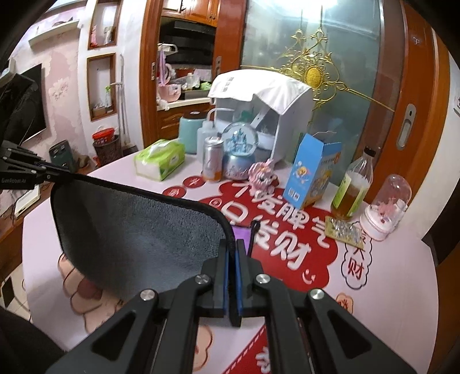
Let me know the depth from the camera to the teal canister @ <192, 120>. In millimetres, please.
approx. 517mm
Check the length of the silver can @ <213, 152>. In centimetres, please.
approx. 11.6cm
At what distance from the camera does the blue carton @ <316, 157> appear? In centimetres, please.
approx. 32.7cm
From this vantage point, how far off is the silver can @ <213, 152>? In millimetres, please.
approx. 418mm
